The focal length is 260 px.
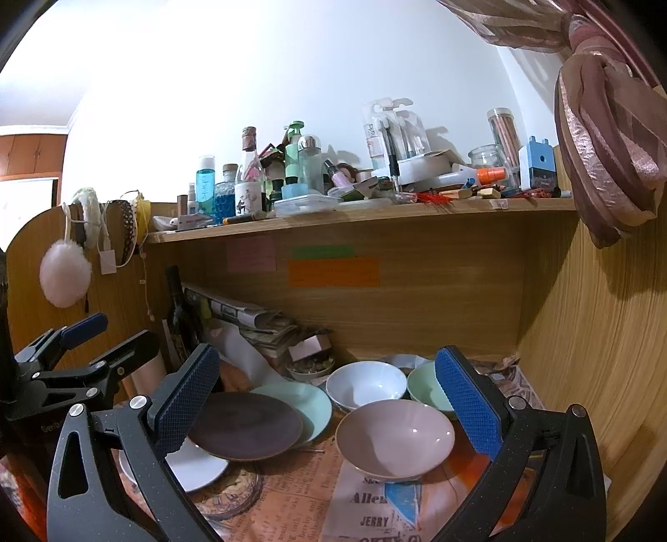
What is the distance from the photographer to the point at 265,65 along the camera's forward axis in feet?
1.67

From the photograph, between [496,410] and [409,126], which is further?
[409,126]

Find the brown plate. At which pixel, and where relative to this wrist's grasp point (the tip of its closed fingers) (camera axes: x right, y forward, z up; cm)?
(246, 425), offset (-13.5, 23.3, -21.4)

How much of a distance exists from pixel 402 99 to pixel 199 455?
2.338 ft

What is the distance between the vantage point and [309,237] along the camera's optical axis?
0.55m

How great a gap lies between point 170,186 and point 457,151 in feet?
2.65

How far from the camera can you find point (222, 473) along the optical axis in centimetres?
25.8

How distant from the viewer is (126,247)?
1.275ft

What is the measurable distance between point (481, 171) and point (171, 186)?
81.8cm

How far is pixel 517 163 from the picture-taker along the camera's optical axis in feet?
1.03

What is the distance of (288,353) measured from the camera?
0.53m

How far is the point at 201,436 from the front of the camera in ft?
0.99

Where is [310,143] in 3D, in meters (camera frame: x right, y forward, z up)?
(-0.026, 0.401, 0.227)

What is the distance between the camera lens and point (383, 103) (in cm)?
39.6

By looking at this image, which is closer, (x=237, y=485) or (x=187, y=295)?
(x=237, y=485)

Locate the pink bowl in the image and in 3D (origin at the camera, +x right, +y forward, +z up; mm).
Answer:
[394, 438], at (102, 320, -243)

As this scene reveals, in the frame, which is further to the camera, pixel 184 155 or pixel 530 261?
pixel 184 155

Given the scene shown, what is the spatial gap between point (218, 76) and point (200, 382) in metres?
0.85

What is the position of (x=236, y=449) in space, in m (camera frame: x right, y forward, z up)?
(-0.128, 0.288, -0.247)
